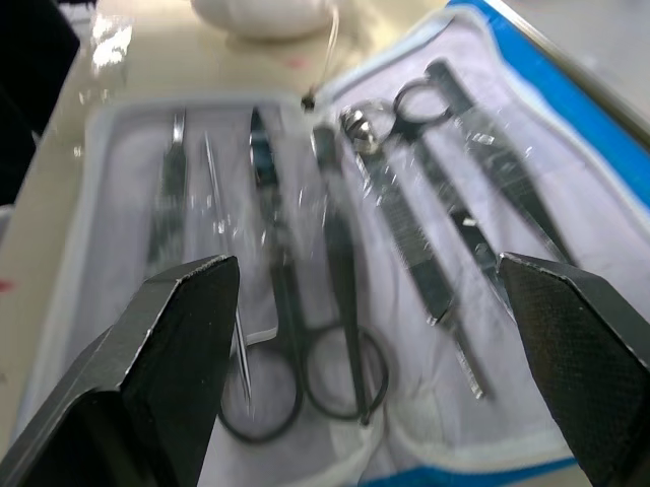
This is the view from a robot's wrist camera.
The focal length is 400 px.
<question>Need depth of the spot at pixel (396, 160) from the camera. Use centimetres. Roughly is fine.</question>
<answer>The spot at pixel (396, 160) sits about 15 cm away.</answer>
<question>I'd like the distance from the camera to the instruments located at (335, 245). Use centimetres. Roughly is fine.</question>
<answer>I'd estimate 13 cm.</answer>
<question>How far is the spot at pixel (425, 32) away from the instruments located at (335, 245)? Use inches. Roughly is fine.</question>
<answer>Somewhere around 6 in.</answer>
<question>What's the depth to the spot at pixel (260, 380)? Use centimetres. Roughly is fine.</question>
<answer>Its depth is about 11 cm.</answer>
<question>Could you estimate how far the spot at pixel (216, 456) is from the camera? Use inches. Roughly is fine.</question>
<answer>That's 4 in.</answer>
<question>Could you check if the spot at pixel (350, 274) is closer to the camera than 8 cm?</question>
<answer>Nope.</answer>
